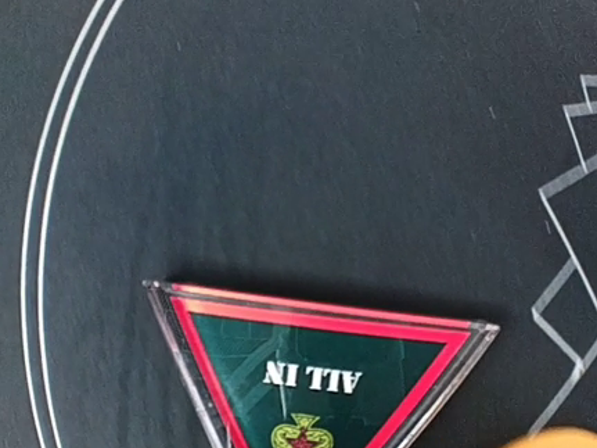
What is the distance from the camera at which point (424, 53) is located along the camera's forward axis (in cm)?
9.9

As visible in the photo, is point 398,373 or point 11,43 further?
point 11,43

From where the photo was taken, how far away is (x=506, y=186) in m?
0.094

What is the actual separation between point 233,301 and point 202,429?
0.100 feet

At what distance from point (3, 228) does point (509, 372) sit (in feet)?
0.410

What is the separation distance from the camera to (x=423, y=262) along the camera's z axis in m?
0.095

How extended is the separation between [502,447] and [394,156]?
0.220ft

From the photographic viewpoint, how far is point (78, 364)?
10.0 cm

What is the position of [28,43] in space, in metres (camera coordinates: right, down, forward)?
(-0.074, -0.051, 0.111)

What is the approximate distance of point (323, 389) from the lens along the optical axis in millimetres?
86

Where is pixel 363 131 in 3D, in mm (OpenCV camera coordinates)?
(14, -20, 99)

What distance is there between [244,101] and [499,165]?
57mm

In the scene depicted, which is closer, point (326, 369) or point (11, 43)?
point (326, 369)

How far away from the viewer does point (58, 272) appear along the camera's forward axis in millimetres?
102

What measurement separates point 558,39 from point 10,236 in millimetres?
143

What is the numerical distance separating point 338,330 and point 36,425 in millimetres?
80

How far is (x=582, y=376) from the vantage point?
88 mm

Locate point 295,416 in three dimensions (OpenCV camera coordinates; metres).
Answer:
(-0.001, 0.037, 0.086)

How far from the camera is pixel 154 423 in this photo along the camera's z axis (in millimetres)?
96

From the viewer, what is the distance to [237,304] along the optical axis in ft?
0.297
